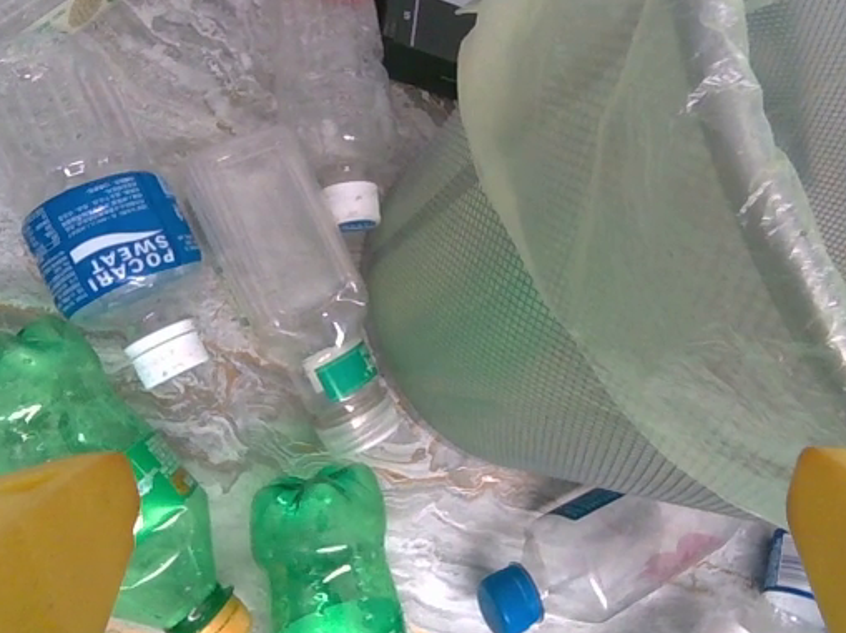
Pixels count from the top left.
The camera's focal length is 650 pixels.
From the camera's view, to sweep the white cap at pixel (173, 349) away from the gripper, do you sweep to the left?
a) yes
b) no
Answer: a)
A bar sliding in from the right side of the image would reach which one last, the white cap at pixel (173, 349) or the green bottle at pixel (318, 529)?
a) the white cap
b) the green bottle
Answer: a)
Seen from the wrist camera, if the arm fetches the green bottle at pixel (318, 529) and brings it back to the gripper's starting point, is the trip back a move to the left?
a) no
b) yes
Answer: a)
